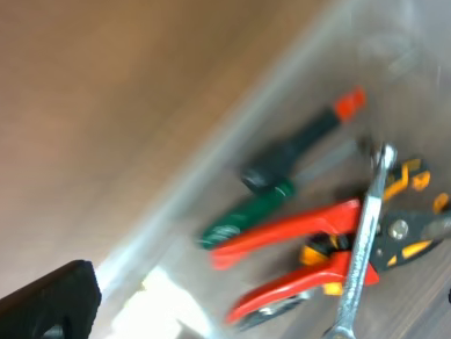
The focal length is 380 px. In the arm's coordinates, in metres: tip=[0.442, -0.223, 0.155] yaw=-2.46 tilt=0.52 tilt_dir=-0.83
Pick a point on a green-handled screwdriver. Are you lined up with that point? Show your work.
Green-handled screwdriver: at (252, 210)
Spot straight below the gripper: (284, 211)
Gap right in the image ≈ -0.021 m
Gap up in the image ≈ 0.000 m
Image right, in the arm's axes = (cos(yaw), sin(yaw)) = (cos(-2.46), sin(-2.46)) = (-0.777, -0.630)
Image up, in the arm's axes = (-sin(yaw), cos(yaw)) = (0.630, -0.777)
Move = gap right * image right + gap up * image up = -0.021 * (-0.777, -0.630) + 0.000 * (0.630, -0.777) = (0.016, 0.013) m
Target = tip + move = (0.442, -0.223) + (0.016, 0.013) = (0.458, -0.210) m
Length of the move = sqrt(0.016^2 + 0.013^2) = 0.021 m
Lined up (within 0.02 m)? 0.021 >= 0.02, so no
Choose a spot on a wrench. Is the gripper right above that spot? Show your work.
Wrench: at (340, 334)
Spot straight below the gripper: (284, 211)
Gap right in the image ≈ 0.038 m
Gap up in the image ≈ -0.083 m
Image right, in the arm's axes = (cos(yaw), sin(yaw)) = (cos(-2.46), sin(-2.46)) = (-0.777, -0.630)
Image up, in the arm's axes = (-sin(yaw), cos(yaw)) = (0.630, -0.777)
Move = gap right * image right + gap up * image up = 0.038 * (-0.777, -0.630) + (-0.083) * (0.630, -0.777) = (-0.082, 0.041) m
Target = tip + move = (0.442, -0.223) + (-0.082, 0.041) = (0.360, -0.182) m
Length of the move = sqrt((-0.082)^2 + 0.041^2) = 0.092 m
Lined up (within 0.02 m)? 0.092 >= 0.02, so no
